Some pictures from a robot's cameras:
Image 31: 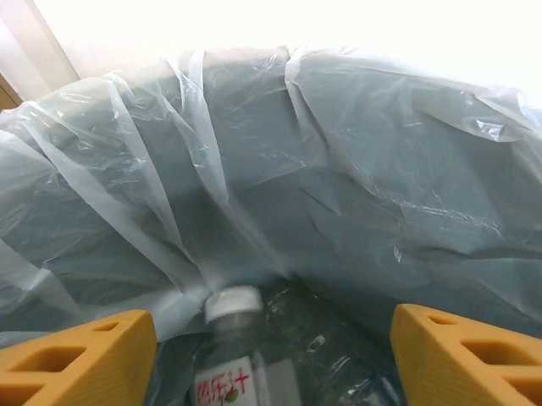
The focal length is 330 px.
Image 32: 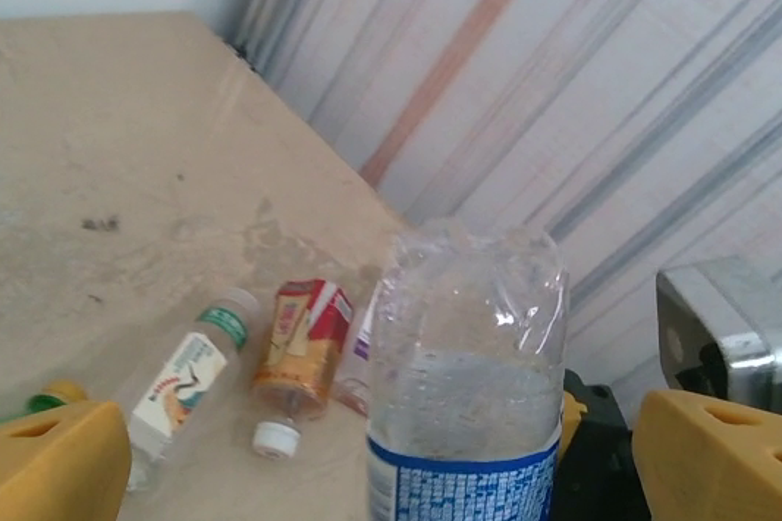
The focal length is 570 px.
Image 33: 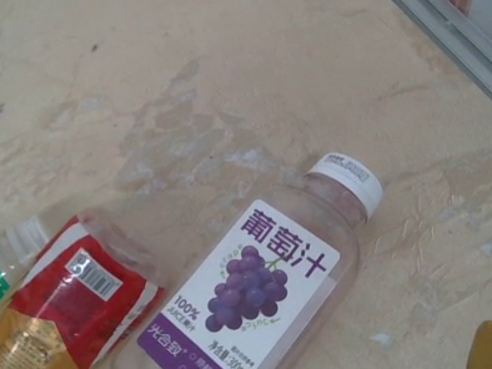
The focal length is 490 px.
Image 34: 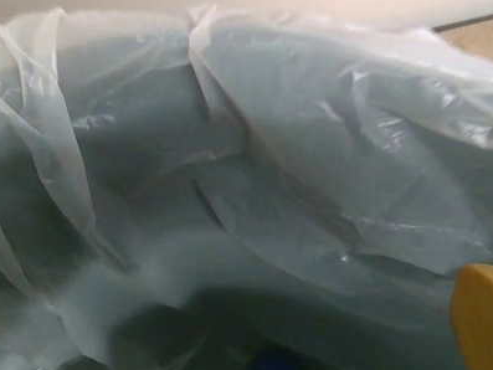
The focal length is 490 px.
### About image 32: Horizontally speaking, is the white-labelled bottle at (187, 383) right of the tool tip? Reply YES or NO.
NO.

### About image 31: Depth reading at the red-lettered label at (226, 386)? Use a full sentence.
As far as I can tell, the red-lettered label at (226, 386) is 20.6 cm from the camera.

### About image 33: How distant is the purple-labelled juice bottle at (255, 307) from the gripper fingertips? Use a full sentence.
The distance from the fingertips to the purple-labelled juice bottle at (255, 307) is 13.8 cm.

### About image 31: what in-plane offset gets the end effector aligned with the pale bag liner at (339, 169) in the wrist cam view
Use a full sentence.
In the plane at right angles to the fingers, the tool must move to align with the pale bag liner at (339, 169) by 3.0 cm right and 2.0 cm up.

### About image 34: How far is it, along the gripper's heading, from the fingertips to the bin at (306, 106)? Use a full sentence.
The bin at (306, 106) lies ahead of the gripper tips, along the gripper axis, by 4.1 cm.

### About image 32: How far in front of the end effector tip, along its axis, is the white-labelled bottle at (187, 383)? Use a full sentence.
The along-axis distance from the fingertips to the white-labelled bottle at (187, 383) works out to 19.5 cm.

